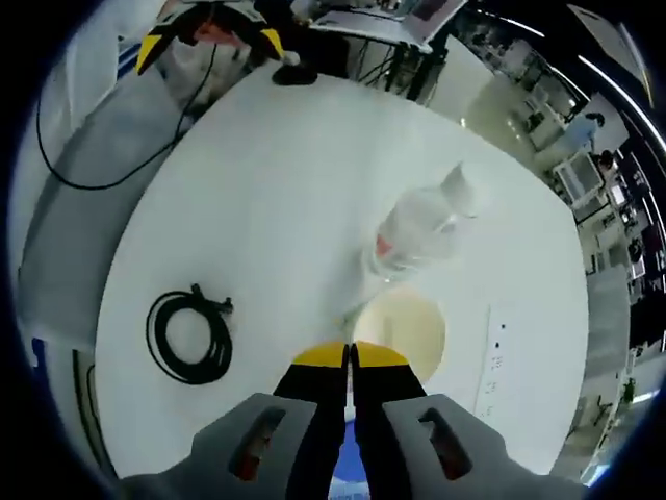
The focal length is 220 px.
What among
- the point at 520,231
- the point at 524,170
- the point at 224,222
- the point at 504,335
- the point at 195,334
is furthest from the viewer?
the point at 524,170

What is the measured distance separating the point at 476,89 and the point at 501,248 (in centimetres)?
179.7

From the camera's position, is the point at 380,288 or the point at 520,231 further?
the point at 520,231

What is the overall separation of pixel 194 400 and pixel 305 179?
0.322 meters

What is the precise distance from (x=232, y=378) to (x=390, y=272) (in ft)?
0.673

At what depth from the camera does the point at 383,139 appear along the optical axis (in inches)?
14.17

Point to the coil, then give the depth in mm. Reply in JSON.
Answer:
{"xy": [189, 333], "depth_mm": 187}

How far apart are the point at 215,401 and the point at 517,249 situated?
0.543 meters

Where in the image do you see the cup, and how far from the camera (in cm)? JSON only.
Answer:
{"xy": [403, 326], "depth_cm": 12.0}

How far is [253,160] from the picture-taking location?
0.941 ft

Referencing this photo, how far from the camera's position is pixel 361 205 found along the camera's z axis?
29.4 centimetres

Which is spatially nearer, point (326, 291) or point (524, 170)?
point (326, 291)

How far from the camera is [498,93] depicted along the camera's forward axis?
302.1cm

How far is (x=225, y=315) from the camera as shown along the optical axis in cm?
20.6

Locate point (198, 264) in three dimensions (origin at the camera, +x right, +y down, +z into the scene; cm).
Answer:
(-17.5, 2.6, 21.8)

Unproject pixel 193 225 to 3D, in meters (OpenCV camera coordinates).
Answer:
(-0.195, -0.022, 0.233)

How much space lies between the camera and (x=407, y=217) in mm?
154

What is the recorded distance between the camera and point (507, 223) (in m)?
0.360

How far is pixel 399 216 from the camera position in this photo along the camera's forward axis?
6.42 inches
